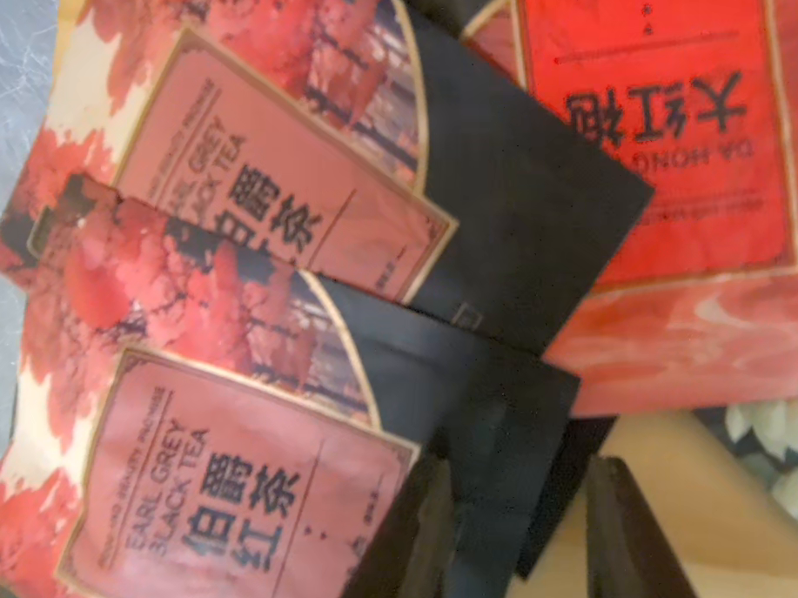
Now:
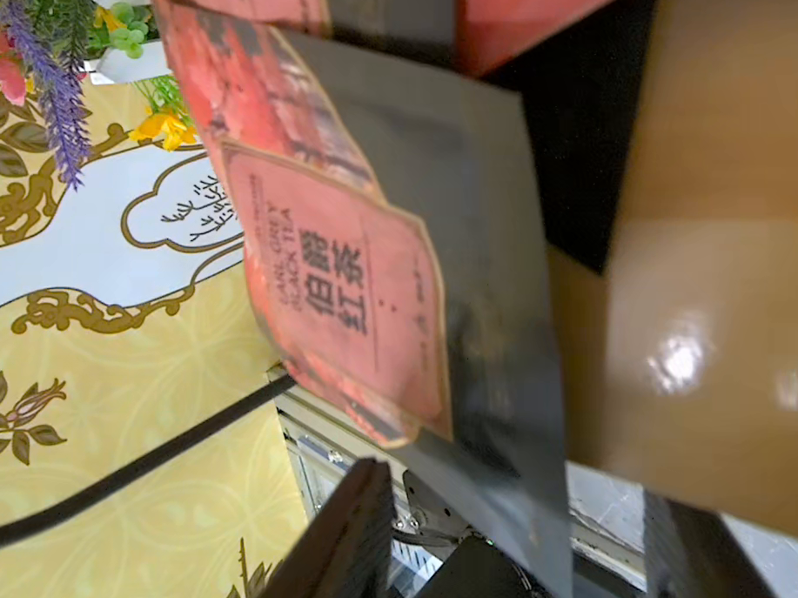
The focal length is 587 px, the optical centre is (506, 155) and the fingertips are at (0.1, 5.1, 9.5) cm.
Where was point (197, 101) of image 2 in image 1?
[104, 295]
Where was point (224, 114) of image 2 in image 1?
[151, 320]
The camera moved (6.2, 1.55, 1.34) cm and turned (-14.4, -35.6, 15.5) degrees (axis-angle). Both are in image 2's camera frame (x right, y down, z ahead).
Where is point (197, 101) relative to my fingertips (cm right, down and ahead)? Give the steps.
Same point in image 1: (104, 295)
Lens distortion: small
Without the rotation = (104, 295) rotated by (14.4, 35.6, -15.5) degrees = (543, 170)
Shift in x = 543 - 197 = 346 px
Pixels from centre = 543 - 506 = 37 px
Depth = (focal length * move right - pixels from centre * move ahead) / shift = (587 * 6.2 - 37 * 1.34) / 346 = (3639.4 - 49.58) / 346 = 3589.82 / 346 = 10.4 cm
Right of the camera = (x - centre x) * depth / focal length = (197 - 506) * 10.4 / 587 = -5.5 cm
Down from the camera = (y - centre y) * depth / focal length = (101 - 155) * 10.4 / 587 = -1.0 cm
From the fingertips = (right, down, depth) - fingertips = (-5.5, -1.0, 10.4) - (0.1, 5.1, 9.5) = (-5.6, -6.1, 0.9) cm
Between the fingers? no
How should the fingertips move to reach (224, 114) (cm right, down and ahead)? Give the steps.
Same point in image 1: (151, 320)
Lens distortion: small
Without the rotation = (151, 320) rotated by (14.4, 35.6, -15.5) degrees = (582, 183)
Shift in x = 582 - 224 = 358 px
Pixels from centre = 582 - 506 = 76 px
Depth = (focal length * move right - pixels from centre * move ahead) / shift = (587 * 6.2 - 76 * 1.34) / 358 = (3639.4 - 101.84) / 358 = 3537.56 / 358 = 9.9 cm
Right of the camera = (x - centre x) * depth / focal length = (224 - 506) * 9.9 / 587 = -4.8 cm
Down from the camera = (y - centre y) * depth / focal length = (114 - 155) * 9.9 / 587 = -0.7 cm
From the fingertips = (right, down, depth) - fingertips = (-4.8, -0.7, 9.9) - (0.1, 5.1, 9.5) = (-4.9, -5.8, 0.4) cm
Between the fingers? no
